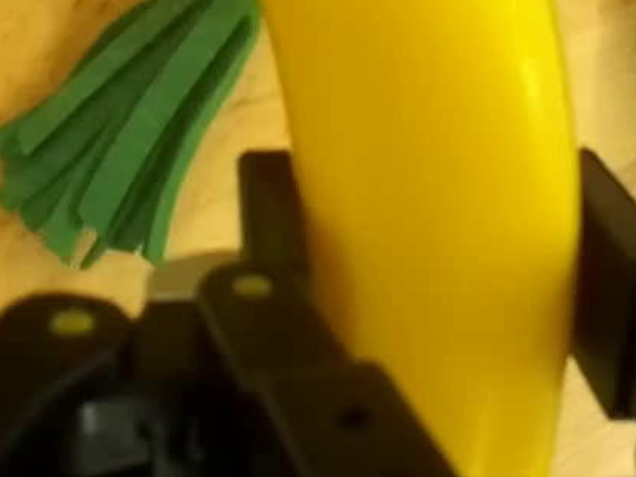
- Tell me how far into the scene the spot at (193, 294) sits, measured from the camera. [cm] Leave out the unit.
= 12.9
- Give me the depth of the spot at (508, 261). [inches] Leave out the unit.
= 5.5
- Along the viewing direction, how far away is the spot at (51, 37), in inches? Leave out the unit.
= 9.0
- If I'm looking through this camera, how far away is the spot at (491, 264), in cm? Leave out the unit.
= 14.0
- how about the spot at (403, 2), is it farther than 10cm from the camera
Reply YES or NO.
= YES.
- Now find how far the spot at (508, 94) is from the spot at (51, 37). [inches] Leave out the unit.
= 4.8
